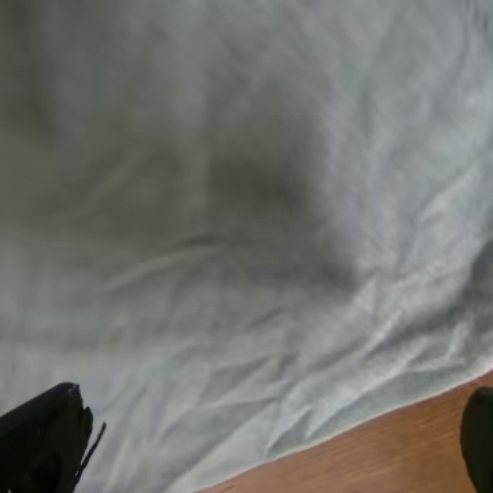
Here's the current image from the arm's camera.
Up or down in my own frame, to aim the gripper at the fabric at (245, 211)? Up
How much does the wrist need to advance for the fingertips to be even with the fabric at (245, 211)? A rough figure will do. Approx. 5 centimetres
